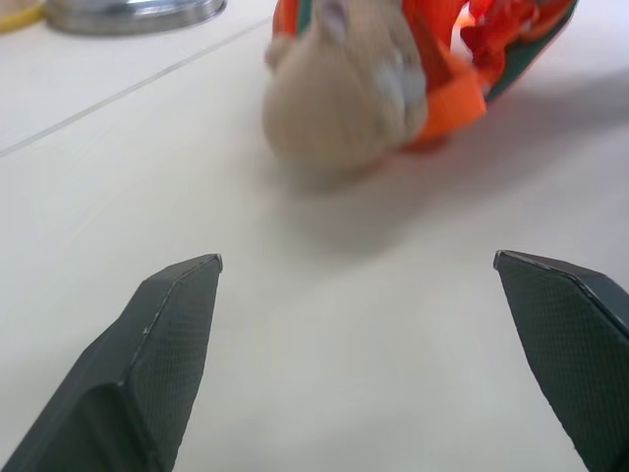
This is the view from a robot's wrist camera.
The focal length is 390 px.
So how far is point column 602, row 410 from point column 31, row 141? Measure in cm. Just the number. 31.2
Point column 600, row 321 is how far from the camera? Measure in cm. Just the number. 6.5
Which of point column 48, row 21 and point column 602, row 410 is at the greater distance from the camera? point column 48, row 21
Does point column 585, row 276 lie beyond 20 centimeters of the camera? no
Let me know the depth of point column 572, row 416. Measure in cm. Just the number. 7.3
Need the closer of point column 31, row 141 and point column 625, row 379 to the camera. point column 625, row 379
